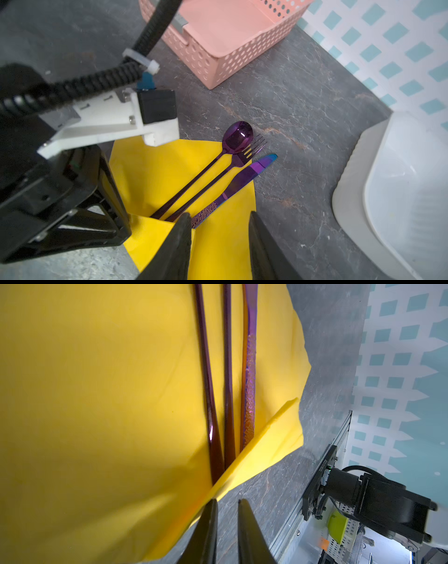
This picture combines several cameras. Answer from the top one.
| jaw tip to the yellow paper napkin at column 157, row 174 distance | 14.2 cm |
